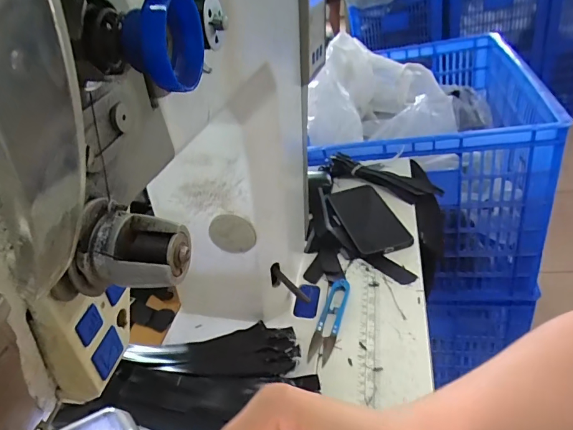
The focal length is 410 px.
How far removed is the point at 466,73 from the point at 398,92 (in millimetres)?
440

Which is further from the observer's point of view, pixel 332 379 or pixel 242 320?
pixel 242 320

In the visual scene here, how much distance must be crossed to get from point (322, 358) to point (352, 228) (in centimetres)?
20.7

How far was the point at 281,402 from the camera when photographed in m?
0.199

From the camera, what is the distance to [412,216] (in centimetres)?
58.8

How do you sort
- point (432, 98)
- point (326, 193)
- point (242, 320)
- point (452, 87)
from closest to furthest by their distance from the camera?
point (242, 320) < point (326, 193) < point (432, 98) < point (452, 87)

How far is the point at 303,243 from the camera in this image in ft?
1.861

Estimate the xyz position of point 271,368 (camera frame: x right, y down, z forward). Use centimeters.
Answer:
(-1.4, 14.7, 39.1)

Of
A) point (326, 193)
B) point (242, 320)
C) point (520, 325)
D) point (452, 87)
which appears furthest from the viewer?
point (452, 87)

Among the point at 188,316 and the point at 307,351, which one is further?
the point at 188,316

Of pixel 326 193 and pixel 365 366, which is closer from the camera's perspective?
pixel 365 366

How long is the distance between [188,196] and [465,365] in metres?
0.940

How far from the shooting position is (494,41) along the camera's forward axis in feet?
4.080

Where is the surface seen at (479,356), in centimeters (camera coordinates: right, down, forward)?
(47.7, 34.9, 100.7)

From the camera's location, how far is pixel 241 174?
0.358m

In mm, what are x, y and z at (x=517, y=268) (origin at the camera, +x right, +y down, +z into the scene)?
(481, 112, 848)

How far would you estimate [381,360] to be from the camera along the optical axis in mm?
420

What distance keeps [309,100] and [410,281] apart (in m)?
0.523

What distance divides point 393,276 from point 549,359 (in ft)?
0.808

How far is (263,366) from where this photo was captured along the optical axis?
0.395m

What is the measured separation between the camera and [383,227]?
1.868 ft

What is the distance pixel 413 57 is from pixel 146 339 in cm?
124.9

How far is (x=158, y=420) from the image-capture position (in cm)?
37.5
